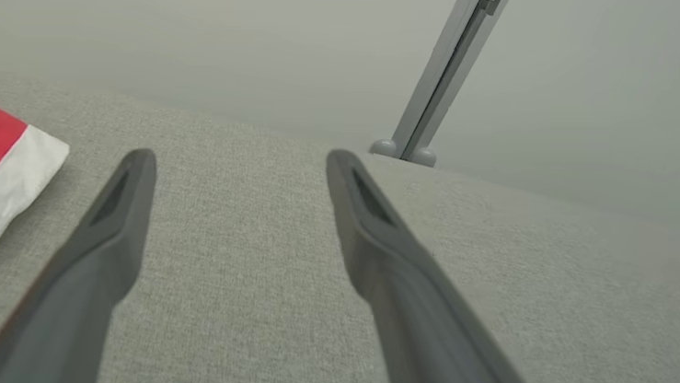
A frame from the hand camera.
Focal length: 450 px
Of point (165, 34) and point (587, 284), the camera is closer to point (587, 284).
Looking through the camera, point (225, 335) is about 22.7 cm away.
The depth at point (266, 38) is 63.8 cm.
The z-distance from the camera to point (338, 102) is 71.2 cm.
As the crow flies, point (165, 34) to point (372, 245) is 64.7 cm.
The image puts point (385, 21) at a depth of 64.0 cm.
